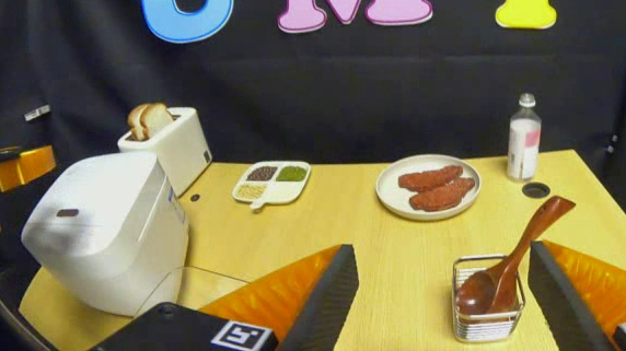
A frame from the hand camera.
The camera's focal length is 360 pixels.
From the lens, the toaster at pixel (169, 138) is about 74 cm away.
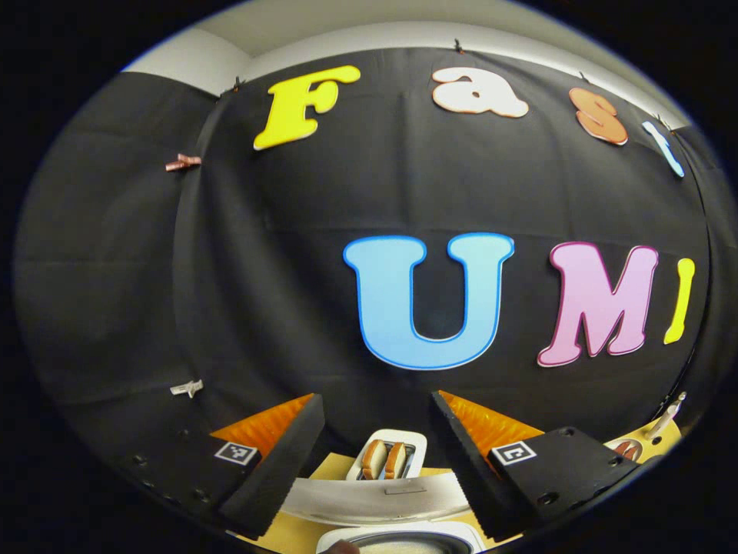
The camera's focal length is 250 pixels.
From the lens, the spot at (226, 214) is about 55 cm away.
